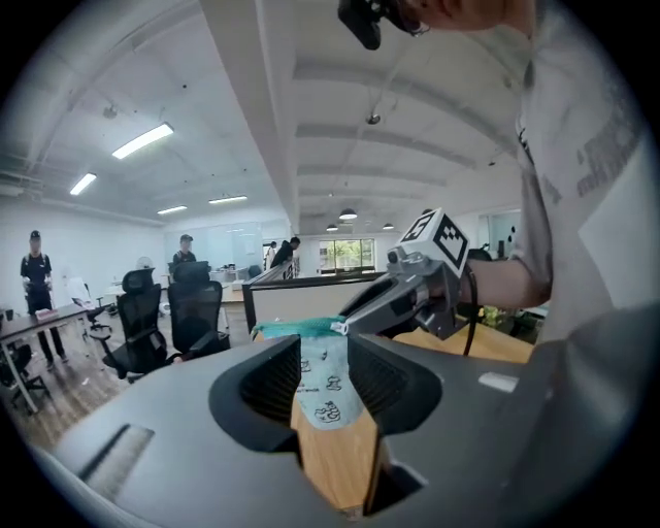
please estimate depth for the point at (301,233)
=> 6560 millimetres.
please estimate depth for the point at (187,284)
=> 997 millimetres.
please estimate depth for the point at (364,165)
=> 4321 millimetres.
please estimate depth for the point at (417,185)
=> 5160 millimetres.
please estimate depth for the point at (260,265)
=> 5154 millimetres.
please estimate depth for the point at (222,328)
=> 2334 millimetres.
